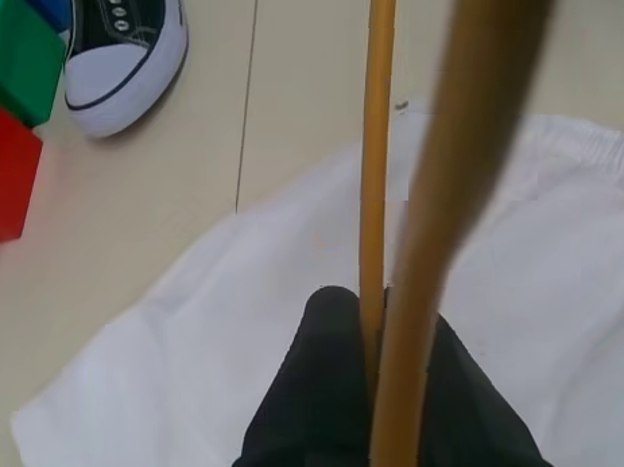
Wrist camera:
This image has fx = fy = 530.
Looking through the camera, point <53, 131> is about 468 mm away.
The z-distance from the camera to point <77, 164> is 434 mm.
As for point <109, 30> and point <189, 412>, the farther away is point <109, 30>.
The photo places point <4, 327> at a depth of 377 mm.
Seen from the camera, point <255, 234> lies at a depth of 314 mm.
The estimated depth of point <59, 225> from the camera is 407 mm.
